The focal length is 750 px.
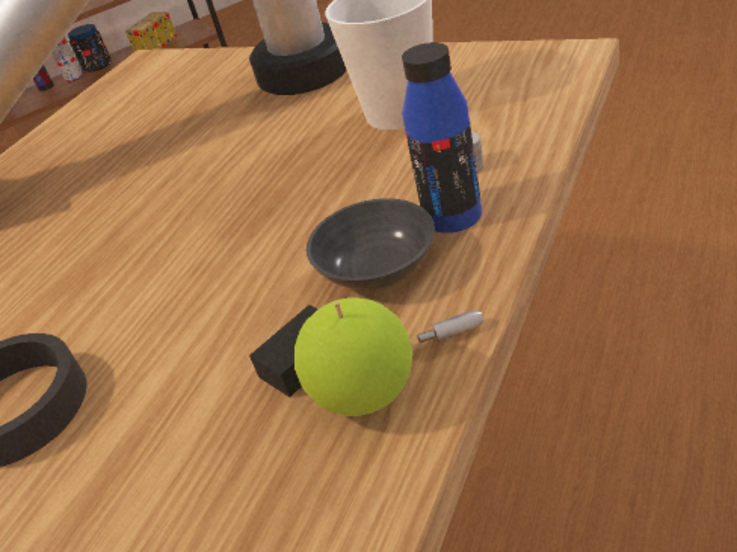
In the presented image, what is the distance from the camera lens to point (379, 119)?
2.184ft

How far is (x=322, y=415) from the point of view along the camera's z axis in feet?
1.425

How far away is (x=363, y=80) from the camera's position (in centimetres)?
63.9

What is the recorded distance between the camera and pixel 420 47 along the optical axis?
1.582 feet

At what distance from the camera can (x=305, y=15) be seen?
740 mm

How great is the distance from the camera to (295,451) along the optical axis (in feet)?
1.373

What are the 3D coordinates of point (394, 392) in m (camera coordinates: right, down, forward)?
(0.014, 0.063, 0.407)

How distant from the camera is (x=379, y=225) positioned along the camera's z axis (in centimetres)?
54.3

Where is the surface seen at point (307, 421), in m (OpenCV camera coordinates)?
(-0.035, 0.083, 0.433)

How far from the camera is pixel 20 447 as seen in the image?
1.481 ft

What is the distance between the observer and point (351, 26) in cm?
60.0
